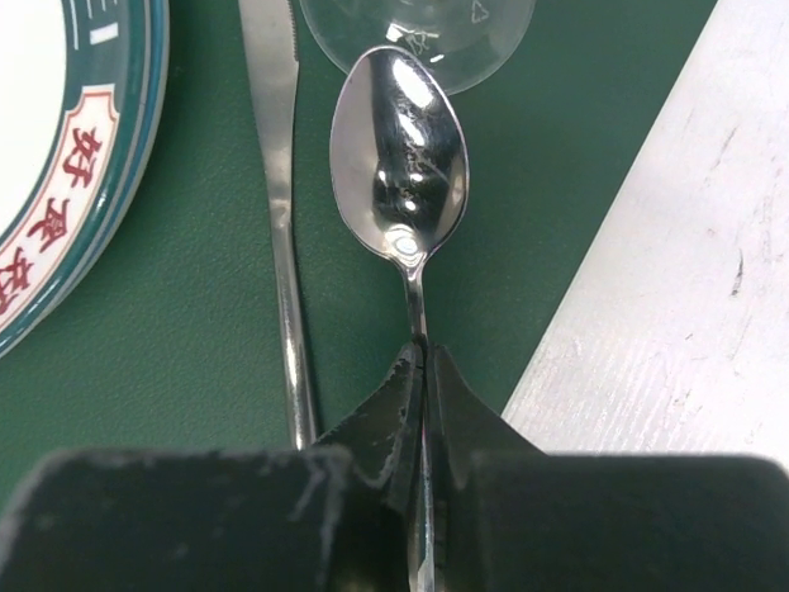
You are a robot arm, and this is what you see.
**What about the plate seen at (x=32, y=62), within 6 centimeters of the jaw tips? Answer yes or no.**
no

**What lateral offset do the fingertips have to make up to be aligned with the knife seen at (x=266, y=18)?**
4.3 centimeters to the left

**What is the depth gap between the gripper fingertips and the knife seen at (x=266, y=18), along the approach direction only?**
7.6 centimeters

